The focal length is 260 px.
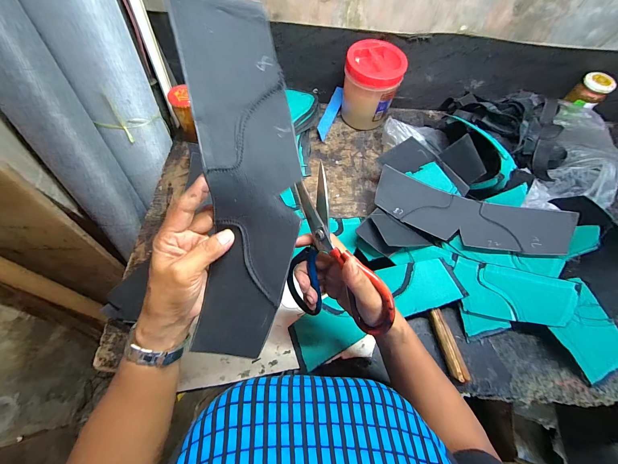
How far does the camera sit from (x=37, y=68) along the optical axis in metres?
0.39

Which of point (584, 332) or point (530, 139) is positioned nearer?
point (584, 332)

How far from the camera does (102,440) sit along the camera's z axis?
0.25 m

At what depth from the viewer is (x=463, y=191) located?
48.1 centimetres

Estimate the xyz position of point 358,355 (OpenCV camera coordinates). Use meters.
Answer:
(0.076, 0.191, 0.408)

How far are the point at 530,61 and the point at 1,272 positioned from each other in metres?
1.31

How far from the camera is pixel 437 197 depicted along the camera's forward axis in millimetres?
480

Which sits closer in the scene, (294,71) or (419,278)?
(419,278)

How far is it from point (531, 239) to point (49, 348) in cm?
135.5

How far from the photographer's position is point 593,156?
52.8 cm

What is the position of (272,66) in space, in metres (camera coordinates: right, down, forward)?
(-0.031, -0.141, 0.225)

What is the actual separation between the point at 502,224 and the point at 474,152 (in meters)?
0.13

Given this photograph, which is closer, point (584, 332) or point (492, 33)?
point (584, 332)

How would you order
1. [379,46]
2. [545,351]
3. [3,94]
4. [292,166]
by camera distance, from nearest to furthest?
1. [292,166]
2. [3,94]
3. [545,351]
4. [379,46]

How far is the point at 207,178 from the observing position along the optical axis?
0.764 ft

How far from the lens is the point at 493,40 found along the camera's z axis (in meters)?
0.57

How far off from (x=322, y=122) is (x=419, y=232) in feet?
1.11

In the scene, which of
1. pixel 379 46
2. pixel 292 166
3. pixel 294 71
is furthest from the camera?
pixel 294 71

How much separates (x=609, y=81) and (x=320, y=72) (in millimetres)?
628

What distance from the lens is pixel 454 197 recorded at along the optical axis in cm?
47.2

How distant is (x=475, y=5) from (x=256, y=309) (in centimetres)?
68.8

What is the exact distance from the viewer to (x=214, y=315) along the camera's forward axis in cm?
27.0

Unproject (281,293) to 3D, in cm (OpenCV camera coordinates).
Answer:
(-2.7, 5.9, 25.2)
